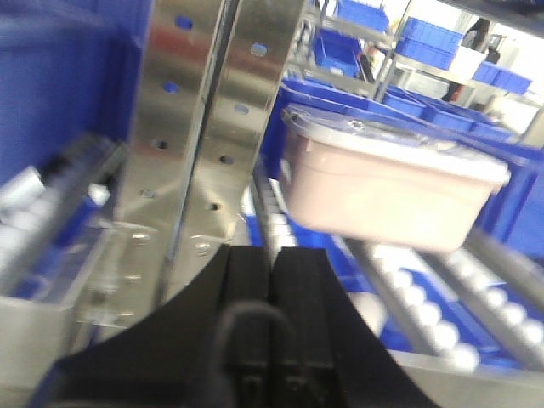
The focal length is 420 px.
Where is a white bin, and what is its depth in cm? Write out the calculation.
Location: (382, 191)
Endpoints: (284, 161), (484, 203)
Span in pixels = √((484 − 284)² + (203 − 161)²) = 204 px
Real span ≈ 27.8 cm
Depth = focal length × real span ÷ span in pixels = 420 × 27.8 ÷ 204 = 57.2 cm
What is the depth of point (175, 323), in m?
0.076
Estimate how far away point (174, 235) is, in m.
0.434
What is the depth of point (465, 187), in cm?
55.3
